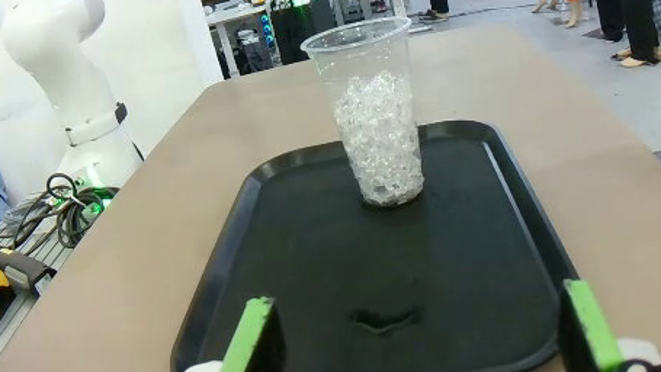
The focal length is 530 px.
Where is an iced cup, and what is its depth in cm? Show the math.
Location: (376, 118)
Edges: (356, 24), (371, 203)
Span in pixels = sqrt((371 - 356)^2 + (203 - 24)^2) = 180 px
Physical span: about 14.7 cm
Depth = focal length * physical span / span in pixels = 530 * 14.7 / 180 = 43.3 cm
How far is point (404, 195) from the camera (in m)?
0.432
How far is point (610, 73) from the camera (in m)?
2.944
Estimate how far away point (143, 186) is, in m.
0.605
